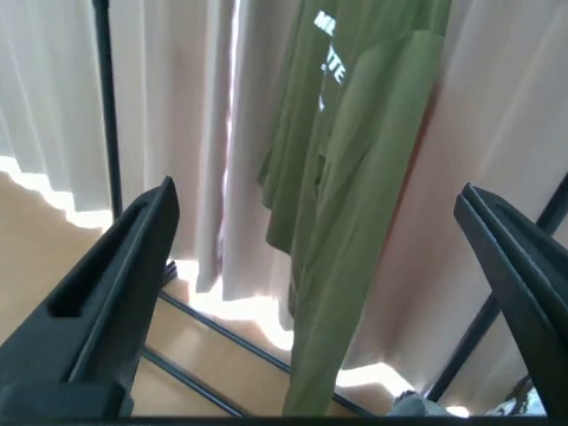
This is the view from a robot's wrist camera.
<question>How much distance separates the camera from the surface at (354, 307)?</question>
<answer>47.2 centimeters.</answer>
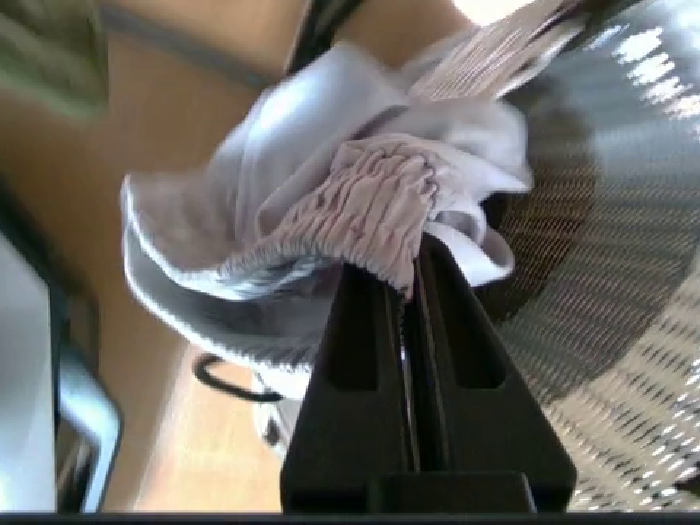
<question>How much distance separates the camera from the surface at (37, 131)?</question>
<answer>54.4 centimeters.</answer>
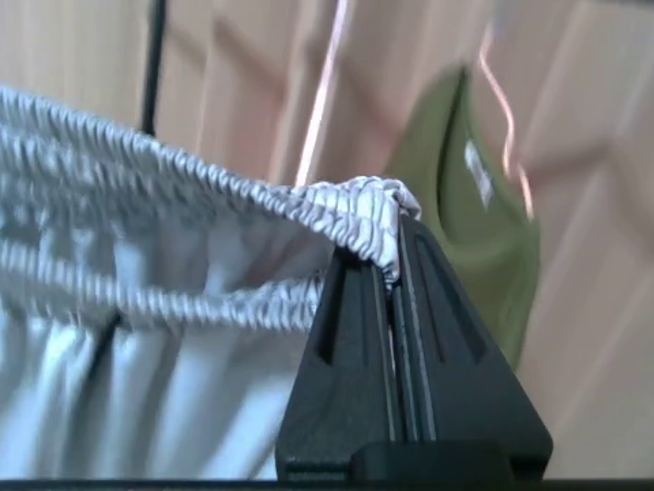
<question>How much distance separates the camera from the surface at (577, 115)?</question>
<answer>47.8 centimeters.</answer>
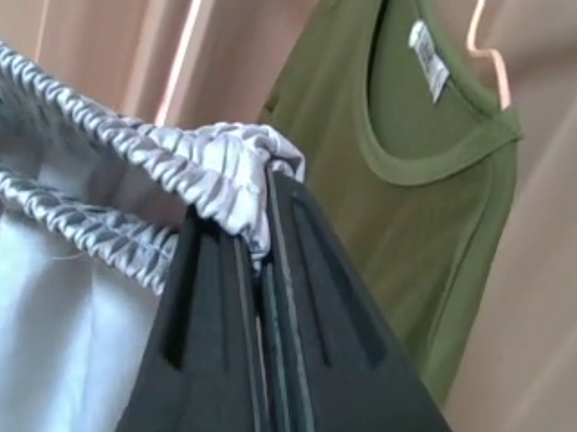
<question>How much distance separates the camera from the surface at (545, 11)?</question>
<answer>50.3 centimeters.</answer>
